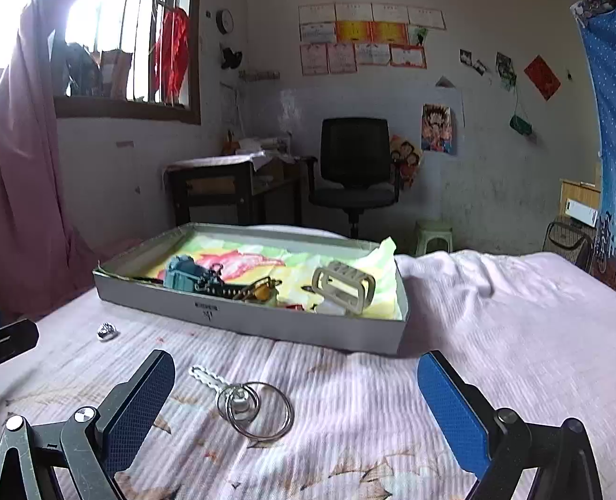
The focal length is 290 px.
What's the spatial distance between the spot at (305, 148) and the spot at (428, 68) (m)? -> 1.181 meters
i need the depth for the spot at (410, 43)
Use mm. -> 1708 millimeters
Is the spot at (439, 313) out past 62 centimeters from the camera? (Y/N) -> N
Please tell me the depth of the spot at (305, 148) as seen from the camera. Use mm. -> 2090 millimeters
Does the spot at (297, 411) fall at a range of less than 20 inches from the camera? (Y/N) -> Y
